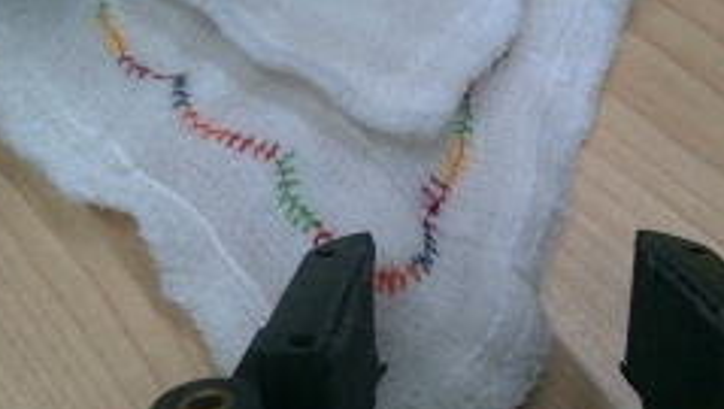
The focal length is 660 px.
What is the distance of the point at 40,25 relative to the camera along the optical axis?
0.132m

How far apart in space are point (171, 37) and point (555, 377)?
0.095 metres

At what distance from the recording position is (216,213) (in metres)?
0.107

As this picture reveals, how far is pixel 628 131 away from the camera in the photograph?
138 mm

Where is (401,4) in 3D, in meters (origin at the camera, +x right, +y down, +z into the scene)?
(0.009, -0.041, 0.136)

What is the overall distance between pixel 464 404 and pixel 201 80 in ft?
0.244

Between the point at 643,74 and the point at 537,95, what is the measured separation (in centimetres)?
3.2

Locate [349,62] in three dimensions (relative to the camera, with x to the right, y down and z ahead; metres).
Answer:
(-0.002, -0.026, 0.124)

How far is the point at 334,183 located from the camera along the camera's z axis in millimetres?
109

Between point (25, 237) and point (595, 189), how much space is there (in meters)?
0.109

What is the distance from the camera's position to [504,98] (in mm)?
128

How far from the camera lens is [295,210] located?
0.344 feet

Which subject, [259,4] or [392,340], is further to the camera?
[259,4]

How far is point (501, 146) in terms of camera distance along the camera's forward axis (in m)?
0.120

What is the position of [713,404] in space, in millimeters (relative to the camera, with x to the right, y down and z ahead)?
(38, 21, 65)

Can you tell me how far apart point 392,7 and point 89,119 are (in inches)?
2.37

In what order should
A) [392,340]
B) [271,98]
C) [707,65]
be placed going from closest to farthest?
[392,340]
[271,98]
[707,65]

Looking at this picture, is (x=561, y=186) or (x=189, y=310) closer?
(x=189, y=310)

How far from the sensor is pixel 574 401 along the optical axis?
0.361 feet

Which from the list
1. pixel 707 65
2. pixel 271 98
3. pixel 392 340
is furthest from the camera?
pixel 707 65

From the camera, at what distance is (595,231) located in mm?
126

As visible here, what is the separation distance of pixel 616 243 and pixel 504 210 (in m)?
0.031

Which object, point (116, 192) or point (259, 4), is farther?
point (259, 4)
